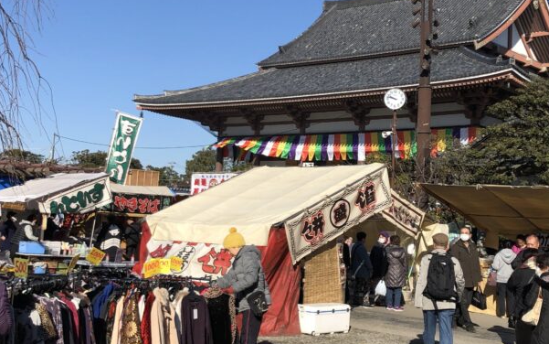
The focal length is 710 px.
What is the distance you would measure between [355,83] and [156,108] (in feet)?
26.2

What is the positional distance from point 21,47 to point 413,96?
15.9 meters

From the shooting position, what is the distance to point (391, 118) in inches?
854

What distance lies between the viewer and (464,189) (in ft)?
43.3

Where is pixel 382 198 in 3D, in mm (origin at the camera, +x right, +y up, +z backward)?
(1889, -456, -12313)

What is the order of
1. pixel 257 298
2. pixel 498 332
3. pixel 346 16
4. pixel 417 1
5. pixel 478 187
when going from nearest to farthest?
1. pixel 257 298
2. pixel 498 332
3. pixel 478 187
4. pixel 417 1
5. pixel 346 16

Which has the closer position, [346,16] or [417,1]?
[417,1]

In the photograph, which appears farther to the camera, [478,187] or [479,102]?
[479,102]

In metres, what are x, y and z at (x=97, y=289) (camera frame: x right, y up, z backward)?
(-1.48, -0.98, -6.24)

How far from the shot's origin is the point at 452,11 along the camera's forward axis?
26475 mm

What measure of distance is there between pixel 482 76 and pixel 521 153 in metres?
3.39

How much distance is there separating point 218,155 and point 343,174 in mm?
14716

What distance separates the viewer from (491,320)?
12.0 metres

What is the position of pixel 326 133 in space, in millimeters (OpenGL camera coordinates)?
(1720, 1279, -23213)

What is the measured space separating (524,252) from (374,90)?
39.3ft

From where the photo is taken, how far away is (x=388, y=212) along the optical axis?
12934mm

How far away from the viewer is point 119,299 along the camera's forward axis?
20.0 ft

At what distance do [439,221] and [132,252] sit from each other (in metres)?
7.04

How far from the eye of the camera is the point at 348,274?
43.2ft

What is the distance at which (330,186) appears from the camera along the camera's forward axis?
11418mm

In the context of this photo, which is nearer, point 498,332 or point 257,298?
point 257,298

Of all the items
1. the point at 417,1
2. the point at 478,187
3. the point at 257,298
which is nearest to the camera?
the point at 257,298

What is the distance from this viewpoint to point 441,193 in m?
14.1
